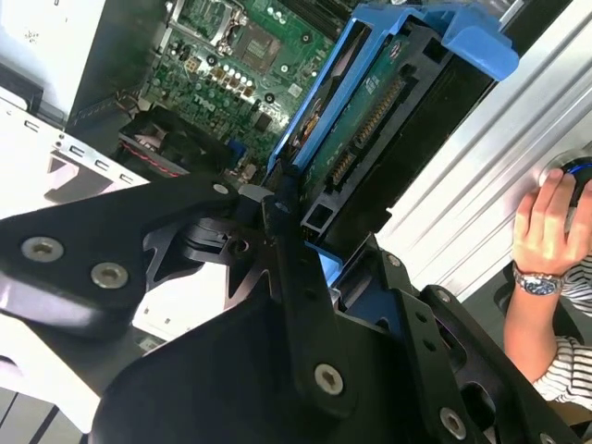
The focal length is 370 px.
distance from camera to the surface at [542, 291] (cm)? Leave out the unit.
50.9
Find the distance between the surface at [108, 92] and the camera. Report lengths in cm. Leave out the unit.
34.5
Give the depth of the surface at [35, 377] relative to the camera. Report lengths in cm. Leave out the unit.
6.5
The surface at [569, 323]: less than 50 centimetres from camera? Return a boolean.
false
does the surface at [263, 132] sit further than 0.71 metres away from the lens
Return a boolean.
false
